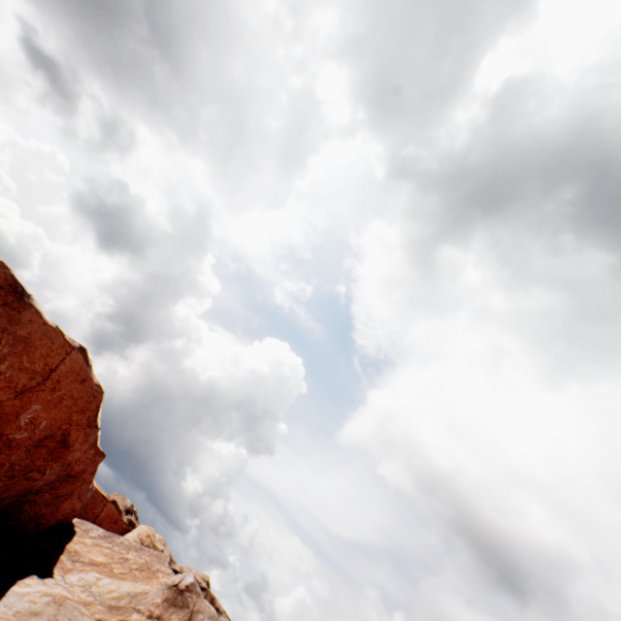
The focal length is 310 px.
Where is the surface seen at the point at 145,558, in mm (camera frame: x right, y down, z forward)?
(-13553, 20310, 25438)

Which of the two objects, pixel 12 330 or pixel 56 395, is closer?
pixel 12 330

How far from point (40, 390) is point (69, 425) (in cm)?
435

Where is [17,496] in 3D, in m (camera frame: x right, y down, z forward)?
(-18.78, 11.93, 19.94)

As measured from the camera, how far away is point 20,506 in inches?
834

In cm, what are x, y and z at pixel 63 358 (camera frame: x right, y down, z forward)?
(-1252, 244, 1574)

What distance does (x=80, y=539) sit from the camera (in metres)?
24.7

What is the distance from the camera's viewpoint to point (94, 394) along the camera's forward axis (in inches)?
747

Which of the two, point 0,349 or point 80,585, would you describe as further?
point 80,585

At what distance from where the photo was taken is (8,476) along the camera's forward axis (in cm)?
1766

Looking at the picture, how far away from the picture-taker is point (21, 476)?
1862cm

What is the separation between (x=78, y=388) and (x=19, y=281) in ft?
24.1

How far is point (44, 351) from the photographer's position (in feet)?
48.2

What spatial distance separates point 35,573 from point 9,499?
218 inches

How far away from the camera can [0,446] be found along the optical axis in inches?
614

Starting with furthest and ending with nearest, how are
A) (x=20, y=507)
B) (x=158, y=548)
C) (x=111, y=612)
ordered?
(x=158, y=548) → (x=20, y=507) → (x=111, y=612)

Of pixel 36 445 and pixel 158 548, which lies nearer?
pixel 36 445

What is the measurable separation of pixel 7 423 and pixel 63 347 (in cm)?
441

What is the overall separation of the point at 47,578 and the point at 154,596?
594 cm

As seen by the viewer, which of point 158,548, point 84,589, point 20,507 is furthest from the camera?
point 158,548

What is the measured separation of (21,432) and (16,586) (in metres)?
6.52

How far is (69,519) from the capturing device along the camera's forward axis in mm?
25594

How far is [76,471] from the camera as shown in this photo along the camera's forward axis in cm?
2277
